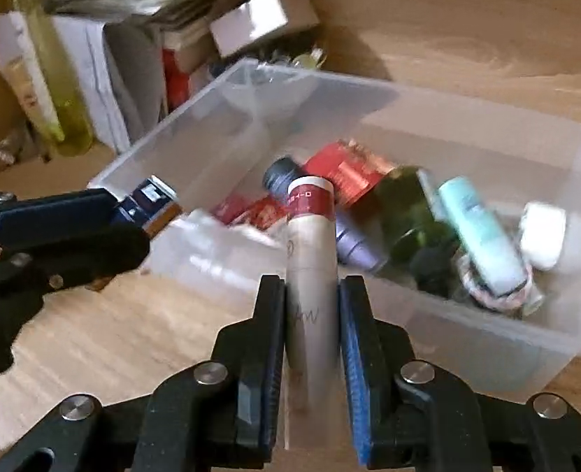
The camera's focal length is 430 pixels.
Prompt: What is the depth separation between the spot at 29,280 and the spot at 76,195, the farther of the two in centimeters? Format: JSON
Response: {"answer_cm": 4.9}

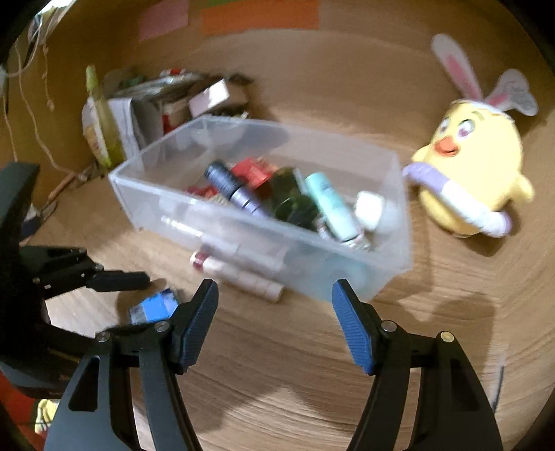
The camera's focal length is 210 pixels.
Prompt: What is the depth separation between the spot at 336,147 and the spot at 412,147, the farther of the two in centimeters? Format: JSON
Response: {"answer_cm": 5.6}

